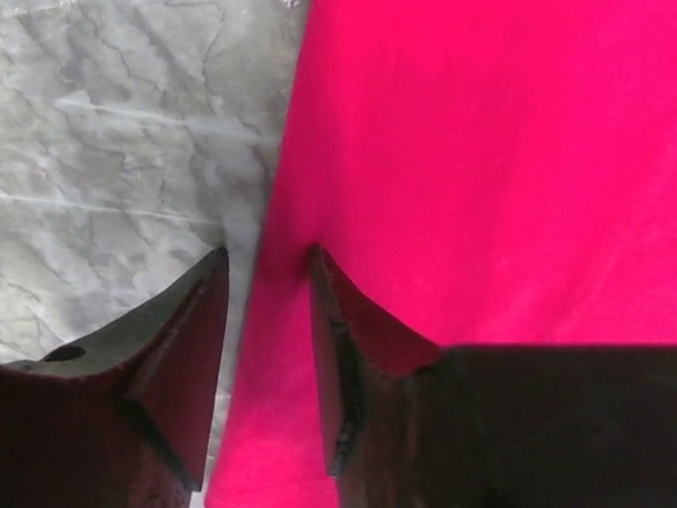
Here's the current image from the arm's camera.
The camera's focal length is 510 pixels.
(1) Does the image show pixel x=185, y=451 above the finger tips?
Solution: no
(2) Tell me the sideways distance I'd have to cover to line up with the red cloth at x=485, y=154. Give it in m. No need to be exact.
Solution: 0.06 m to the right
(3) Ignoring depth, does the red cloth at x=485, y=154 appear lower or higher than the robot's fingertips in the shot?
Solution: higher
